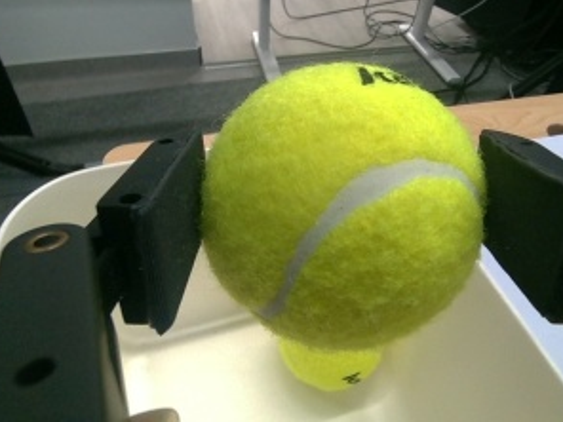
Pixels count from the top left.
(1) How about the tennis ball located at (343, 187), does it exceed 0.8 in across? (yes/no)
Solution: Yes.
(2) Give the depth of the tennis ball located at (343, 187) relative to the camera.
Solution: About 6.6 cm.
